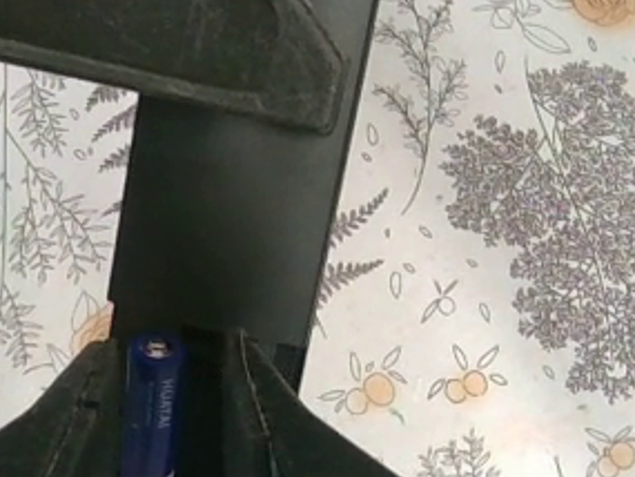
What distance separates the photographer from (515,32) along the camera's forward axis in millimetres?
366

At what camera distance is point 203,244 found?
0.153m

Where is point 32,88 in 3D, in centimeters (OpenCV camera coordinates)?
(-11.5, -6.1, 34.2)

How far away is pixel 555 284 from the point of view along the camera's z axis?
1.168ft

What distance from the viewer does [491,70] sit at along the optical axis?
1.191 ft

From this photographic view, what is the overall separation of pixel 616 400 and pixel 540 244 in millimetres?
65

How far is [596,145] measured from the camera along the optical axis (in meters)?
0.364

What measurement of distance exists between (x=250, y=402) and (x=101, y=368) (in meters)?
0.026

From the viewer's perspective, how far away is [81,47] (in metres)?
0.140

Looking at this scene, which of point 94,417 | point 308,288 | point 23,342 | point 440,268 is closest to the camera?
point 94,417

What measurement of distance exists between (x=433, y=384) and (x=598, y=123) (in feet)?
0.400

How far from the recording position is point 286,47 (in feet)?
0.462

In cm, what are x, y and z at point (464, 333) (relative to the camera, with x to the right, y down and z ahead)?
(5.5, 3.7, 35.0)

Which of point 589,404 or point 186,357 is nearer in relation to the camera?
point 186,357

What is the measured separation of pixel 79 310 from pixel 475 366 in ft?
0.508

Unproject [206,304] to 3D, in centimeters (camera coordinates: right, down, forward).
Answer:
(-2.0, 1.2, 15.4)

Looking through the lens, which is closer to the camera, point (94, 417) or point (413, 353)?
point (94, 417)

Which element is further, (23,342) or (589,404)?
(589,404)

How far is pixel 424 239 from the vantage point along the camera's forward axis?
13.87 inches

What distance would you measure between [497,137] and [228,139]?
0.746 ft

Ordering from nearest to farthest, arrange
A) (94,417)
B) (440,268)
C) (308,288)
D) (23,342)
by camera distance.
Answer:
(94,417) → (308,288) → (23,342) → (440,268)

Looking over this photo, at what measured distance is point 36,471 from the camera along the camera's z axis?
86 mm
